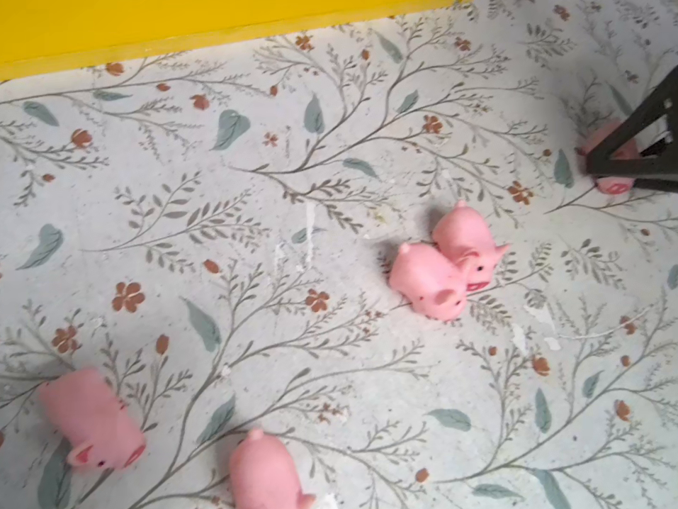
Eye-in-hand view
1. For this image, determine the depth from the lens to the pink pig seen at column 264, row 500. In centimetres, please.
Somewhere near 19.7 centimetres.
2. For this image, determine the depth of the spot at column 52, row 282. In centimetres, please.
Somewhere near 21.3 centimetres.
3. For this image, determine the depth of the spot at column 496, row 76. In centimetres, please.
Somewhere near 41.7 centimetres.
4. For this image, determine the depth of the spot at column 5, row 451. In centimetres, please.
Somewhere near 17.9 centimetres.
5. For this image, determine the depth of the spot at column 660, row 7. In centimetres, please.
Somewhere near 55.6 centimetres.
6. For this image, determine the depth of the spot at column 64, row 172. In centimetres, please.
Somewhere near 23.8 centimetres.
